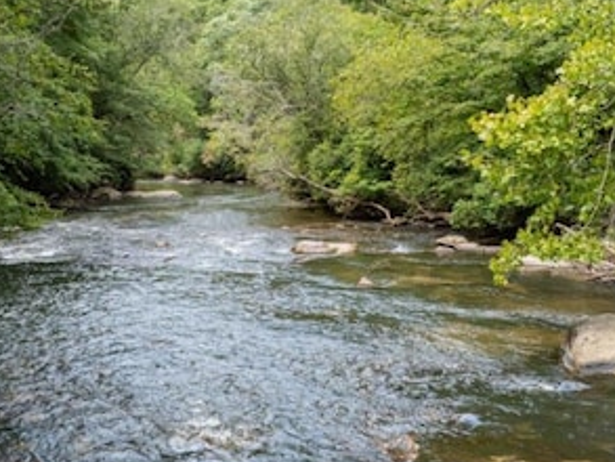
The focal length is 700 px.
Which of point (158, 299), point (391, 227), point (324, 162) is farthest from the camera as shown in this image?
point (324, 162)

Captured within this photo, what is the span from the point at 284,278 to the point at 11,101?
6984 mm

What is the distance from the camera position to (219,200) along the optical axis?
31406 millimetres

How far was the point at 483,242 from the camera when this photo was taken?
18402 mm

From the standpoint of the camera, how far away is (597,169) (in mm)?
7265

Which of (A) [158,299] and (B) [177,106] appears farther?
(B) [177,106]

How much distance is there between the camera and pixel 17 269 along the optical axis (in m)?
14.4

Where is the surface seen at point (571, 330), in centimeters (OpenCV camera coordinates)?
(343, 125, 948)

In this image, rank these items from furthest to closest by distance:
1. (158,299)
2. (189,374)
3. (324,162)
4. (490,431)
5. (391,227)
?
(324,162) > (391,227) > (158,299) > (189,374) > (490,431)

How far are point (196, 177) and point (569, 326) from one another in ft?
130

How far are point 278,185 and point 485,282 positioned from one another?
18.2 m

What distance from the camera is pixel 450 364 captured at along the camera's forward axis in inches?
357

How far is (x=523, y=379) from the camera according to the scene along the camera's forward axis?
854 cm

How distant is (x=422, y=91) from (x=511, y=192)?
42.1 feet

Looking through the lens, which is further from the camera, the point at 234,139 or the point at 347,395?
the point at 234,139

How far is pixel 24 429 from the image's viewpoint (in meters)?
7.09

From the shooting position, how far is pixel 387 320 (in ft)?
36.3

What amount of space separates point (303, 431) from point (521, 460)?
204 centimetres

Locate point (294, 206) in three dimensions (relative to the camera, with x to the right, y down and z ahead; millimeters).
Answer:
(-544, -1090, 29194)

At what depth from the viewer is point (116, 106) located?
92.4 ft

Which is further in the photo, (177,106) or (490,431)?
(177,106)

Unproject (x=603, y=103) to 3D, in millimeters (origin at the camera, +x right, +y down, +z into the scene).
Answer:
(2950, -1287, 6993)

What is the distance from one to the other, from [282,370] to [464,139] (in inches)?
472
